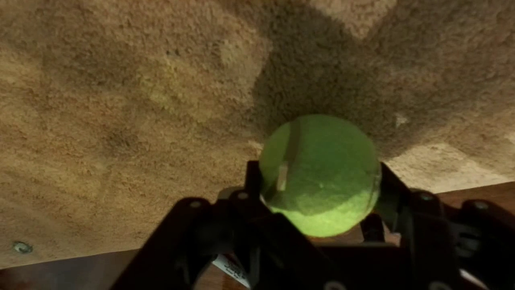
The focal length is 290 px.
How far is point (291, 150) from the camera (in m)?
0.14
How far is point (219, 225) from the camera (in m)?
0.11
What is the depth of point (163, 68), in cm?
15.3
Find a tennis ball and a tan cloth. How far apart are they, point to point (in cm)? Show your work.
Tennis ball: at (319, 162), depth ~ 13.1 cm
Tan cloth: at (151, 85), depth ~ 16.1 cm
Gap across the image ~ 9.5 cm
Depth gap = 16.1 - 13.1 = 3.0 cm
Straight-line distance = sqrt(gap across the image**2 + depth gap**2) = sqrt(9.5**2 + 3.0**2) = 10.0 cm
